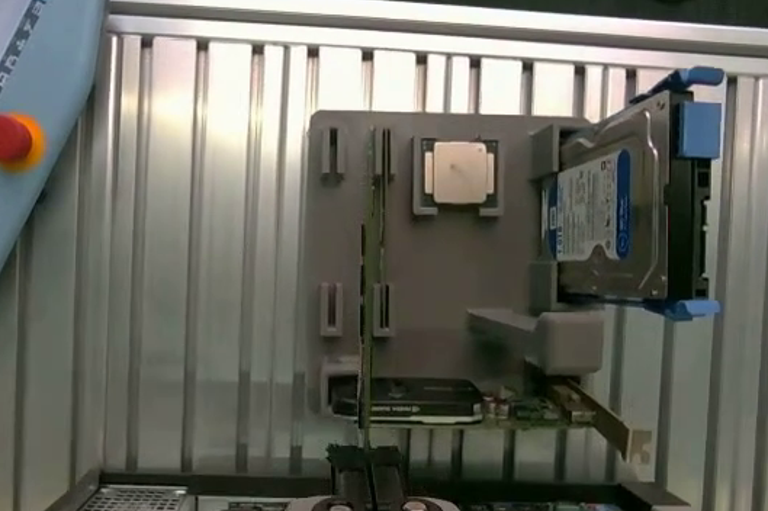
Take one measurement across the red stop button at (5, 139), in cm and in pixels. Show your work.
Physical size ≈ 2.8 cm
Edge pixels: (5, 115), (5, 161)
Size in pixels = 161 − 115 = 46 px
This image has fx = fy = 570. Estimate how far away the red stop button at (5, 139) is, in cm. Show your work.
Depth = focal length × physical size / size in pixels = 570 × 2.8 / 46 = 34.7 cm
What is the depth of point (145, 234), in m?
0.41
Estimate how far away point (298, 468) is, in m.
0.42
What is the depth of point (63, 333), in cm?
40.7
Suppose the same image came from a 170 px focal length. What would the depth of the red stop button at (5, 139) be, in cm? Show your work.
Depth = focal length × physical size / size in pixels = 170 × 2.8 / 46 = 10.3 cm
